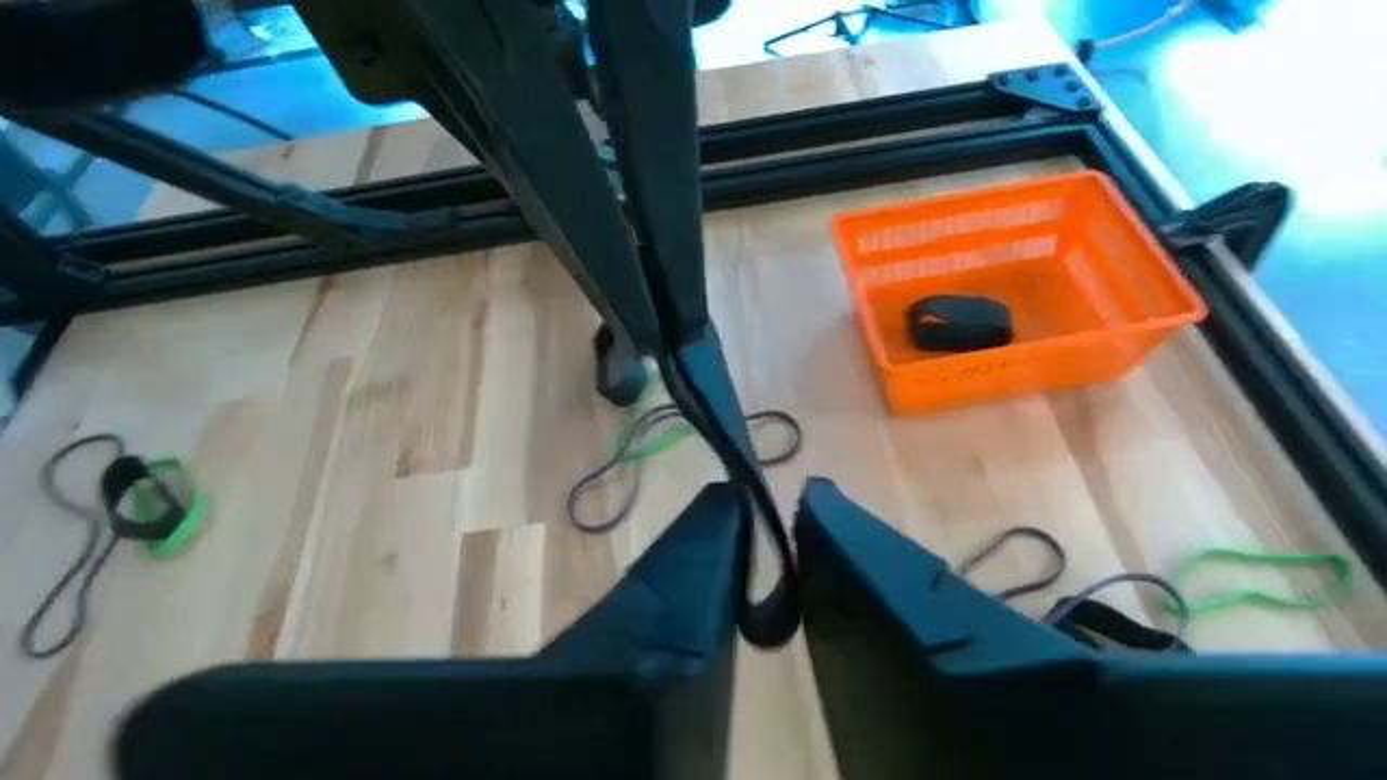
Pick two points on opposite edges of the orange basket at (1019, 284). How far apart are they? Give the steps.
Actual size ~ 11.5 cm
Edge pixels: (1004, 185), (1041, 391)
Apparent size = sqrt((1041 - 1004)**2 + (391 - 185)**2) = 209 px
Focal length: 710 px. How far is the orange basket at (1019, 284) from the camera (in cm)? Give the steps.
Distance = focal length * actual size / apparent size = 710 * 11.5 / 209 = 39.1 cm
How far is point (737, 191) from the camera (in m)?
0.48
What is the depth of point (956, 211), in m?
0.39
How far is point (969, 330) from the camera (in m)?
0.37
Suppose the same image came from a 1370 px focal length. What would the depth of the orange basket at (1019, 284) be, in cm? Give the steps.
Distance = focal length * actual size / apparent size = 1370 * 11.5 / 209 = 75.4 cm
